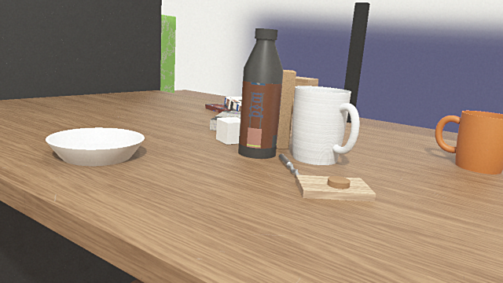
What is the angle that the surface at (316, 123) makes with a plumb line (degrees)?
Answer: 2
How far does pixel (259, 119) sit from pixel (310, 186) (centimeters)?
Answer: 14.2
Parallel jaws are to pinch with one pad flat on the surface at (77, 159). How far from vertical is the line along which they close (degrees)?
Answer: 54
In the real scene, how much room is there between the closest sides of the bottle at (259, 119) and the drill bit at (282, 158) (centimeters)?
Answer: 1.0
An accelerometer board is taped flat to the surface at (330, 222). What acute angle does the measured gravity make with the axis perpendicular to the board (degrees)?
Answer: 0
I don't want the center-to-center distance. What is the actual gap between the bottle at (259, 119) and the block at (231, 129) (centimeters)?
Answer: 2.8
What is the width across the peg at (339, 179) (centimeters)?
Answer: 2.4
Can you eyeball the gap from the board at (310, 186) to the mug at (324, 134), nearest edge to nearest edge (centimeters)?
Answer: 5.7
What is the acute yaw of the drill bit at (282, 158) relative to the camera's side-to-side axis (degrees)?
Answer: 80
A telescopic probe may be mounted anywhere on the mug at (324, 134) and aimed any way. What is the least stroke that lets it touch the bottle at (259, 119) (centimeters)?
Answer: 1.8
